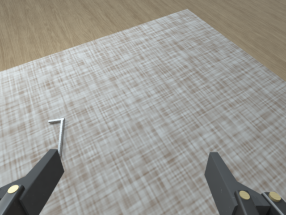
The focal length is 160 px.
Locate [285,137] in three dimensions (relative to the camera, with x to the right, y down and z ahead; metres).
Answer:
(0.212, 0.044, 0.240)

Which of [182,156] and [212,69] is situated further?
[212,69]

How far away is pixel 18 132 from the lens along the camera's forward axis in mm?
245

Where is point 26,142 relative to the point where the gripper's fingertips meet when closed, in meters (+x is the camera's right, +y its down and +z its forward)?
(-0.164, 0.010, 0.117)

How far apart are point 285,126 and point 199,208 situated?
0.611 ft

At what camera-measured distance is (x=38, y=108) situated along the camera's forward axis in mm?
268

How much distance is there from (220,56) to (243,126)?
15.5cm

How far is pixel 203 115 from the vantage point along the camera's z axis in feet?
0.852

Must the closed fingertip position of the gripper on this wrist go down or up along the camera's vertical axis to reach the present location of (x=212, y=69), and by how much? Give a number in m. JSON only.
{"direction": "up", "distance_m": 0.114}

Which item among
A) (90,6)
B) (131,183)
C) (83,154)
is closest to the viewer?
(131,183)

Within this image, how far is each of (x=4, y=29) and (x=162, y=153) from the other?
6.133 ft

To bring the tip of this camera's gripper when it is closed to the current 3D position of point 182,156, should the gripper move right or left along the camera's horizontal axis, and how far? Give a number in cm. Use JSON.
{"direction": "right", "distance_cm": 6.2}

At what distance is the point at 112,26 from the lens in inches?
56.63

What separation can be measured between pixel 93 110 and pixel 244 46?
1439 mm

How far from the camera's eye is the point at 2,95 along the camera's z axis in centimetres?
28.1

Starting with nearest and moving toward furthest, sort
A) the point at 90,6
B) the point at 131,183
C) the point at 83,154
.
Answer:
the point at 131,183 < the point at 83,154 < the point at 90,6

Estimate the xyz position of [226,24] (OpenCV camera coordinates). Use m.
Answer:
(0.749, -0.737, 1.445)

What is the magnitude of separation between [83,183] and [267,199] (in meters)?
0.195

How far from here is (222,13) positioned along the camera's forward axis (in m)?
1.544

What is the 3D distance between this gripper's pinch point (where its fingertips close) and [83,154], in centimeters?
13.4

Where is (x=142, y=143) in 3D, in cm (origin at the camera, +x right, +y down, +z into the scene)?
(-0.1, 5.2, 23.5)

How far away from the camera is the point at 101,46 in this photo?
0.348m

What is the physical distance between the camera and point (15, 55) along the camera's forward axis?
48.92 inches

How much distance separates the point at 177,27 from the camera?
1.264 ft

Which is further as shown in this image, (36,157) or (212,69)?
(212,69)

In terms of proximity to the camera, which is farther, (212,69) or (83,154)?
(212,69)

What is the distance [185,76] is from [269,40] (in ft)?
4.884
